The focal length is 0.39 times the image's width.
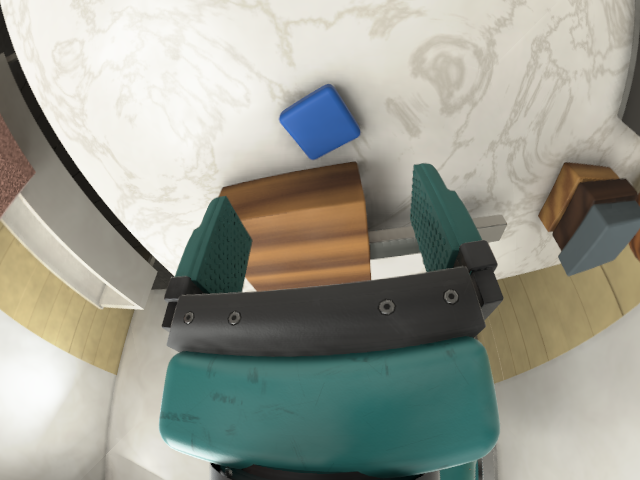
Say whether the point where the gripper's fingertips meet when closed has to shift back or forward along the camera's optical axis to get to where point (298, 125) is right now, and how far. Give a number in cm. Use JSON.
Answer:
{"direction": "forward", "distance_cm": 4.7}

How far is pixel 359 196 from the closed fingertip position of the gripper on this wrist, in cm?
6.8

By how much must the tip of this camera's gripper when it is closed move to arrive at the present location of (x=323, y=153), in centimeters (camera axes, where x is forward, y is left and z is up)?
(6.8, -0.2, 5.4)

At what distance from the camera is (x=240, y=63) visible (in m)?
0.150

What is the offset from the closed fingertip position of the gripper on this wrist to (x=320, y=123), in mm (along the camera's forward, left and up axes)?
(46, 1, 71)

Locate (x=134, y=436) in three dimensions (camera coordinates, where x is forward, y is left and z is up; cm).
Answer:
(130.1, 169.1, -179.2)

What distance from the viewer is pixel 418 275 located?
6.5cm

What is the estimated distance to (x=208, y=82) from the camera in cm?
15.9

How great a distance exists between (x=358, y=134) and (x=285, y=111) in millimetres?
60

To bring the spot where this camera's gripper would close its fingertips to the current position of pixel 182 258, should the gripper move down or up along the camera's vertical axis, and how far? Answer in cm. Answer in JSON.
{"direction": "down", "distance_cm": 2.6}

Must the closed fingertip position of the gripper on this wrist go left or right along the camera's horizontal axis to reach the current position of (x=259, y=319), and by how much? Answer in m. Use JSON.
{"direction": "left", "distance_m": 0.018}

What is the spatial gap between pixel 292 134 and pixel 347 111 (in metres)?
0.047

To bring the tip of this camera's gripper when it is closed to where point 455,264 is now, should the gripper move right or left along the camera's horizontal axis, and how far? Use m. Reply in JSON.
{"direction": "right", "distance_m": 0.047}

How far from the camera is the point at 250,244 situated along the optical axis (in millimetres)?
147

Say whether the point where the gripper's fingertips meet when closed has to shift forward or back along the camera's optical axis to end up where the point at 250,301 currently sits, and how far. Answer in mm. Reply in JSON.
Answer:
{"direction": "back", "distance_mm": 60}

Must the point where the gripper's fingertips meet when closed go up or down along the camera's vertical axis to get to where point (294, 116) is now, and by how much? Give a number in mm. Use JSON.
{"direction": "up", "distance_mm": 75}

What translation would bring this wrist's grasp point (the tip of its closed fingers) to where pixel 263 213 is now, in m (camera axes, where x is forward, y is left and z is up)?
(0.069, 0.047, 0.004)

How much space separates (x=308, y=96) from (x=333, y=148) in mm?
48

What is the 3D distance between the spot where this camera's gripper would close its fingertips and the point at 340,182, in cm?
8.2

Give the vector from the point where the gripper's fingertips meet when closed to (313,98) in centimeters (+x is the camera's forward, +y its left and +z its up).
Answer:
(3.1, 0.6, 8.5)
